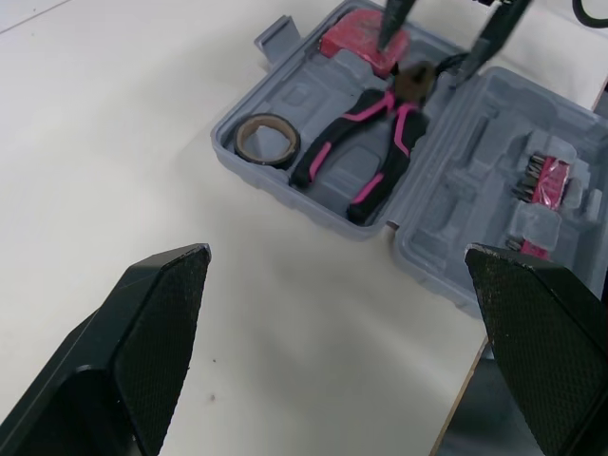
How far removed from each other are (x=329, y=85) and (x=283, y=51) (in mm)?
41

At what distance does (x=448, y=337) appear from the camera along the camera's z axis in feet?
0.679

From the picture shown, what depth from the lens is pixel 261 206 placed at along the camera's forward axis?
229 millimetres

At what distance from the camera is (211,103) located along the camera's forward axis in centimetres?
26.4

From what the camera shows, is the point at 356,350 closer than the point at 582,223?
Yes

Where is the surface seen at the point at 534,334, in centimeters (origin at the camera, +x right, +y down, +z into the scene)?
(4.5, 2.1, 7.2)

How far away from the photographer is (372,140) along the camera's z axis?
0.847 ft

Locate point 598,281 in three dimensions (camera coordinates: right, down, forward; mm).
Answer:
(177, 33, 220)

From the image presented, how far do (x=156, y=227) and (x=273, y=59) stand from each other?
0.144m

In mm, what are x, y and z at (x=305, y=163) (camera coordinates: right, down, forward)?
(1, -40, 236)

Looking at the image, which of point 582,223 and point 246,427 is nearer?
point 246,427

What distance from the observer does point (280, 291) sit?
0.207m

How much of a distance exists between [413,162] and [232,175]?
119 mm

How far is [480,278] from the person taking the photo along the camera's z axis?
0.094 m

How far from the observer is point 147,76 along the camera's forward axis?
0.269m

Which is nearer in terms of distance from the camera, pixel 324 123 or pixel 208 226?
pixel 208 226

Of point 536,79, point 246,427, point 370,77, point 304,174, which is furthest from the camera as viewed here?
point 536,79

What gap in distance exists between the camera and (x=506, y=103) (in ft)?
0.958

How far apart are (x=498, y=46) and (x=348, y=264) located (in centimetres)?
15.7

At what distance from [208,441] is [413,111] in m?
0.236

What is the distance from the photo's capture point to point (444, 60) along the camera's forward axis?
0.296 meters

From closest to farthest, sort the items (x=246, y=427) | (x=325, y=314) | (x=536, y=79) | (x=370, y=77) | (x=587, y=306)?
(x=587, y=306) → (x=246, y=427) → (x=325, y=314) → (x=370, y=77) → (x=536, y=79)

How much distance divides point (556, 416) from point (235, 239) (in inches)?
6.93
